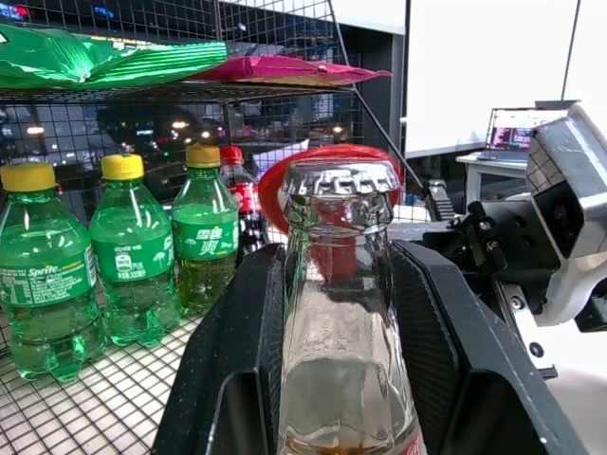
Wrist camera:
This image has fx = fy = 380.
From where this photo was taken, how far away is the metal cap at (x=327, y=177), in inches? Roughly is fine.
3

I need the length of the metal cap at (x=327, y=177). (Unit: inches) Roughly is fine.
1

camera to the bottle at (x=47, y=263) distance pls
(Unit: inches) Roughly is fine.
10

